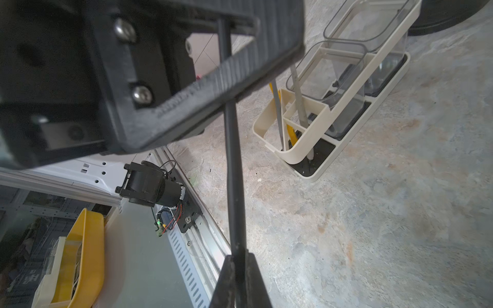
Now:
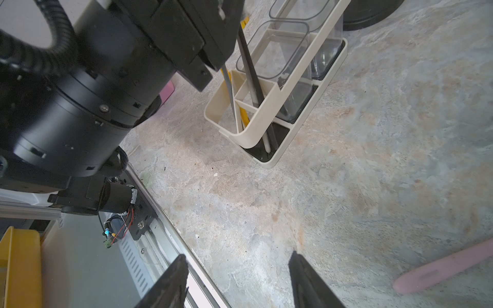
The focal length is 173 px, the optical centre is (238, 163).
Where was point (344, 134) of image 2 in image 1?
[406, 148]
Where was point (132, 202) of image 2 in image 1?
[180, 198]
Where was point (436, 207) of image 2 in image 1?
out of view
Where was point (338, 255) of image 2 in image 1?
[395, 277]
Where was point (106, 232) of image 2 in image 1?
[158, 223]
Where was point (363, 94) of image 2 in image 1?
[431, 105]
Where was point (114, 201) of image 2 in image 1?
[166, 196]
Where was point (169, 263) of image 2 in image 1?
[213, 259]
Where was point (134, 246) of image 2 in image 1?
[181, 238]
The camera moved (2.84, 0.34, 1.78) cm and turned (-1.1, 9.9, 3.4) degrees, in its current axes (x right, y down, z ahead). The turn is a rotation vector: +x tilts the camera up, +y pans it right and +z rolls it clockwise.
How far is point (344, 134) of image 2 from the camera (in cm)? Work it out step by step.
Match in image 1: (406, 148)
Lens distortion: small
With the camera's turn undone = (406, 148) rotated by (1.1, -9.9, -3.4) degrees = (355, 139)
Parallax in x = 355 - 344 = 11 px
Pixels from centre = 355 - 238 = 117 px
Depth = (focal length * move right - pixels from centre * move ahead) / parallax = (173 * 2.84 - 117 * 1.78) / 11 = (491.32 - 208.26) / 11 = 283.06 / 11 = 25.7 cm
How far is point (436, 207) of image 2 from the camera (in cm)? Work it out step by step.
Match in image 1: out of view, so can't triangulate
Depth: about 18.8 cm
